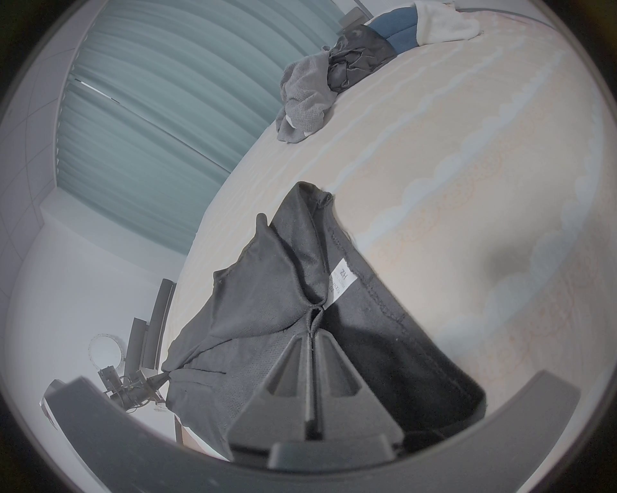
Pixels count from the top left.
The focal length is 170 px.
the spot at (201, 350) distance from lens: 20.1 cm
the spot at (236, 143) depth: 127.5 cm
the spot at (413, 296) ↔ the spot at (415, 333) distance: 1.9 cm
